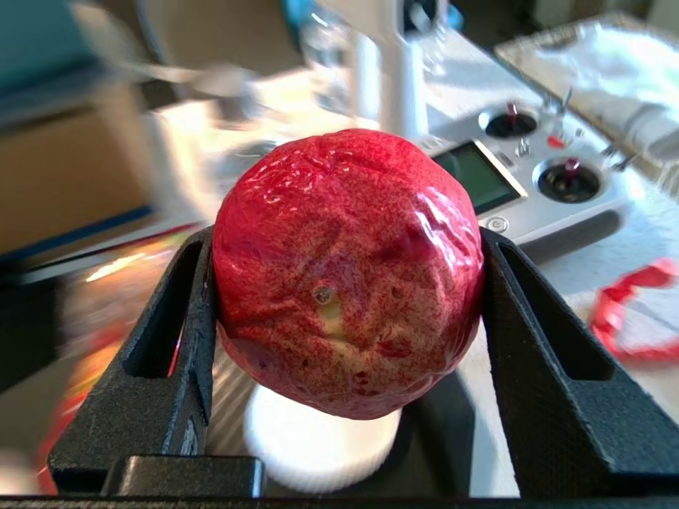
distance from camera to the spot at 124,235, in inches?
~18.8 inches
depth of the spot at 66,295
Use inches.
~16.9 inches
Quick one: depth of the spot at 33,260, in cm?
~45.8 centimeters
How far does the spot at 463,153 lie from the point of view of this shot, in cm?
~39.8 centimeters
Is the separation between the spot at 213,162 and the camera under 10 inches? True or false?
false
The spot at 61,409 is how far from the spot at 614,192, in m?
~0.457 meters
